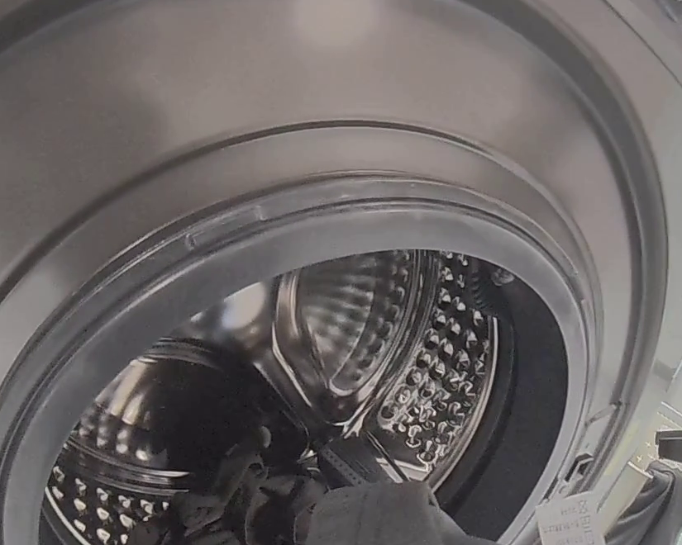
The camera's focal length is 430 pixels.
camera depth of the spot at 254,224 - 4.6in.
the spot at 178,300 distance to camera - 4.5in.
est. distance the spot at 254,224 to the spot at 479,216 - 3.2in.
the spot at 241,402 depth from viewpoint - 18.9in.
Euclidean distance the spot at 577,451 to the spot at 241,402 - 14.1in.
